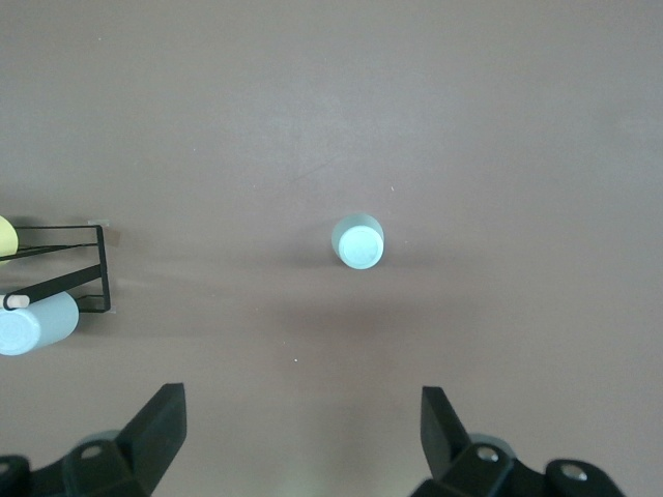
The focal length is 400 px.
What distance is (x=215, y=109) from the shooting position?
0.56 metres

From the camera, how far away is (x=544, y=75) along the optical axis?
545 mm

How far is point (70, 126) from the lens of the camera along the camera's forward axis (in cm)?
56.1

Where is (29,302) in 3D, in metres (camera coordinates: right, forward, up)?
(-0.341, 0.444, -0.059)

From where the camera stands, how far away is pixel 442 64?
544 millimetres

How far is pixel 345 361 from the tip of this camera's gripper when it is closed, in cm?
47.0

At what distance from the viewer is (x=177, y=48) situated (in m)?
0.54

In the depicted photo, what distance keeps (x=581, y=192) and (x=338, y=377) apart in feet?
1.49

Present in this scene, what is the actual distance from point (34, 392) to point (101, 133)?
1.393 ft

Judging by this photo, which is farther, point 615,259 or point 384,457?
point 384,457

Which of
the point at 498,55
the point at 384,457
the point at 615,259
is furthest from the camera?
the point at 384,457

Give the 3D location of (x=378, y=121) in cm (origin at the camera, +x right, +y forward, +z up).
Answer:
(6.2, 55.8, 17.9)

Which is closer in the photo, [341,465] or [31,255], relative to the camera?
[31,255]

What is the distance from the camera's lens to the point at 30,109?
557 mm

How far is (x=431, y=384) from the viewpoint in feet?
2.05

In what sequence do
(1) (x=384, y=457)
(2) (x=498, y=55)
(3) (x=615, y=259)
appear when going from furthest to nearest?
(1) (x=384, y=457)
(3) (x=615, y=259)
(2) (x=498, y=55)

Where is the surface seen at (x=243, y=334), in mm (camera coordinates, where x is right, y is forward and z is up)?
(-138, 613, -130)

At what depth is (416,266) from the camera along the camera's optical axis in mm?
594

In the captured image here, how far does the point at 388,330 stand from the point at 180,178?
14.96 inches

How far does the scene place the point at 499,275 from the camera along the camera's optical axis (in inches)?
23.43

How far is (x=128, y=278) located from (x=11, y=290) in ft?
0.59

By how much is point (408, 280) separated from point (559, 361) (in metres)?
0.27

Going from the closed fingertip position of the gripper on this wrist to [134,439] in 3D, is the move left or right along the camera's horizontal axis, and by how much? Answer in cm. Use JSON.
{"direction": "left", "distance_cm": 4.6}

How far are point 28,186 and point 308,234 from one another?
41.2cm

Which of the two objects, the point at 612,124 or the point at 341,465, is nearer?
the point at 612,124

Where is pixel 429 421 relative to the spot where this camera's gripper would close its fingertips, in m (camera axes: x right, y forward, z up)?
(0.043, -0.027, 0.001)

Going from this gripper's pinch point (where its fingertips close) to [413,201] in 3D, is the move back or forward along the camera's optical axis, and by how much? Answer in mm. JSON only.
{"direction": "forward", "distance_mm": 413}
